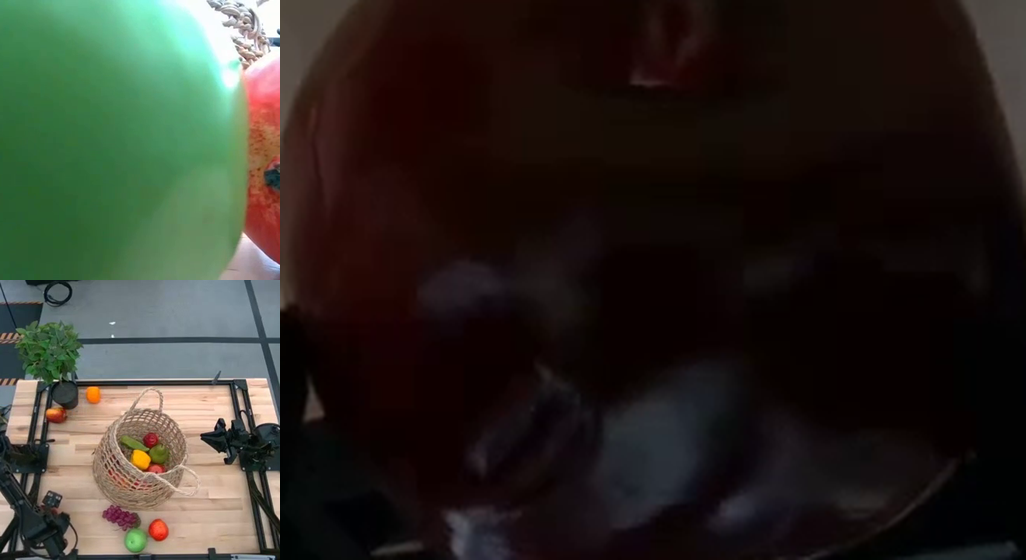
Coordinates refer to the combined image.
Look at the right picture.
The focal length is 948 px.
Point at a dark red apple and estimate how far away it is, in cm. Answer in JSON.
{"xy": [645, 191], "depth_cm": 8.8}
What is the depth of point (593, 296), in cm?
8.7
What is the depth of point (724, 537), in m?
0.09
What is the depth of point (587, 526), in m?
0.09
